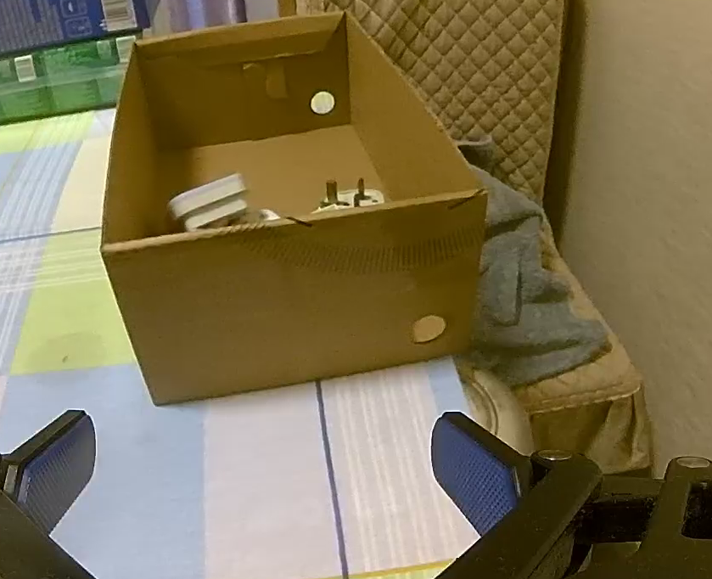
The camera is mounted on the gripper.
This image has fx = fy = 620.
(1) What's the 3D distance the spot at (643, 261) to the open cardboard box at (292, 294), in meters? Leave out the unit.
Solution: 0.776
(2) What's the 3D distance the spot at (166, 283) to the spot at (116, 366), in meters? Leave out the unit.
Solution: 0.127
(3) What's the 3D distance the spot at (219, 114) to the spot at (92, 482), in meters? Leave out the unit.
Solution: 0.399
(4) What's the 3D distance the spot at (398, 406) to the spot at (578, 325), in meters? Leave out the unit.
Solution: 0.515
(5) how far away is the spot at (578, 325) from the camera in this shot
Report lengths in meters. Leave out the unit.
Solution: 0.831
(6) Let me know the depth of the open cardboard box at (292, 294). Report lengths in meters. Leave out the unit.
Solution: 0.356
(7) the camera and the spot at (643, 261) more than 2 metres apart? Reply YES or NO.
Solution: NO.
